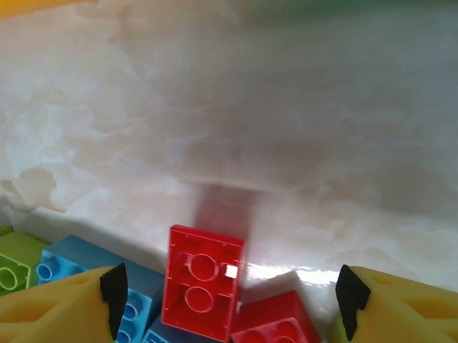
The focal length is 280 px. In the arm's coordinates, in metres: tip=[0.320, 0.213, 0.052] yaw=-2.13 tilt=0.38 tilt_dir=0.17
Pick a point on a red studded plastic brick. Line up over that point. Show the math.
Red studded plastic brick: pixel (204, 264)
Going straight down, the gripper lands at: (244, 252)
Gap right in the image ≈ -0.018 m
Gap up in the image ≈ -0.008 m
Image right, in the arm's axes = (cos(yaw), sin(yaw)) = (cos(-2.13), sin(-2.13)) = (-0.531, -0.848)
Image up, in the arm's axes = (-sin(yaw), cos(yaw)) = (0.848, -0.531)
Move = gap right × image right + gap up × image up = -0.018 × (-0.531, -0.848) + (-0.008) × (0.848, -0.531) = (0.003, 0.020) m
New position = tip + move = (0.320, 0.213) + (0.003, 0.020) = (0.323, 0.233) m
Distance to move = √(0.003² + 0.020²) = 0.02022 m
Lined up already (within 0.02 m)? 0.02022 ≥ 0.02, so no
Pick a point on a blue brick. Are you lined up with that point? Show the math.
Blue brick: pixel (70, 256)
Going straight down, the gripper lands at: (244, 252)
Gap right in the image ≈ -0.090 m
Gap up in the image ≈ -0.014 m
Image right, in the arm's axes = (cos(yaw), sin(yaw)) = (cos(-2.13), sin(-2.13)) = (-0.531, -0.848)
Image up, in the arm's axes = (-sin(yaw), cos(yaw)) = (0.848, -0.531)
Move = gap right × image right + gap up × image up = -0.090 × (-0.531, -0.848) + (-0.014) × (0.848, -0.531) = (0.036, 0.084) m
New position = tip + move = (0.320, 0.213) + (0.036, 0.084) = (0.356, 0.297) m
Distance to move = √(0.036² + 0.084²) = 0.091 m
Lined up (within 0.02 m)? 0.091 ≥ 0.02, so no
